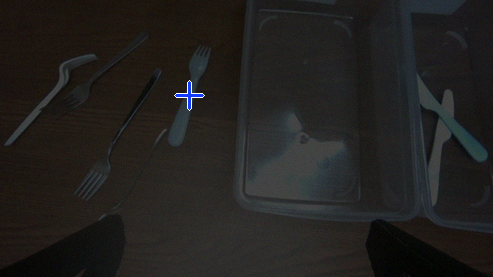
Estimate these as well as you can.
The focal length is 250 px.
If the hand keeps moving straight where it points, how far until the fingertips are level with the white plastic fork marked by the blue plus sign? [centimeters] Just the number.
27.9

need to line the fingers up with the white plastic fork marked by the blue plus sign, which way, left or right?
left

